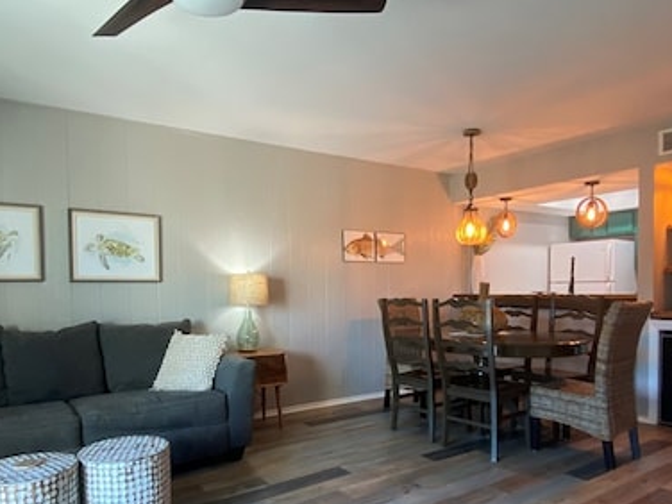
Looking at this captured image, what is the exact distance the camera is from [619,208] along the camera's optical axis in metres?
8.11

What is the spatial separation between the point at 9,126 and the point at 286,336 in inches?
108

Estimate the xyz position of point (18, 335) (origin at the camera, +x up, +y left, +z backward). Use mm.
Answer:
(-555, 2109, -3175)

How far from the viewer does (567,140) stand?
4922 mm

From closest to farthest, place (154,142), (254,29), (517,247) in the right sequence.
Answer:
(254,29)
(154,142)
(517,247)

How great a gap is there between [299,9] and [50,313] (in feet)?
9.41

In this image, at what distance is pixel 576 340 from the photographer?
11.7 feet

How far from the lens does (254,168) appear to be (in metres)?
4.69

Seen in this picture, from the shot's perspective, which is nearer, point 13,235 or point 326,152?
point 13,235

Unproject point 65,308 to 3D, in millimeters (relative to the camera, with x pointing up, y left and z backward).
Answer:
(-429, 2036, -3636)

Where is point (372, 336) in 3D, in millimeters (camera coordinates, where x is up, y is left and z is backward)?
(-927, -379, -5354)

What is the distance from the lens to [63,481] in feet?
6.34

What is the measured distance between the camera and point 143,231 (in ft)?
13.2

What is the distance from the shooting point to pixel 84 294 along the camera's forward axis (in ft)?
12.2

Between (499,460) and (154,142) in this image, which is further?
(154,142)

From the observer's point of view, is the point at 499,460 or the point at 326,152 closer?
the point at 499,460

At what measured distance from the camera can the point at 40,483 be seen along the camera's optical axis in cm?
184

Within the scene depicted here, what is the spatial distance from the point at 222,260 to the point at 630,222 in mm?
6774

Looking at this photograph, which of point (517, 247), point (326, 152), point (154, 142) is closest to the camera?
point (154, 142)

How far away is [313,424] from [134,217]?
2.26m

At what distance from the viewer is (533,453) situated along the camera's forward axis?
11.2ft

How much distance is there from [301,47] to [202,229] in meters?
1.95

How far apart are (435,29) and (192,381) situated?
2525 millimetres
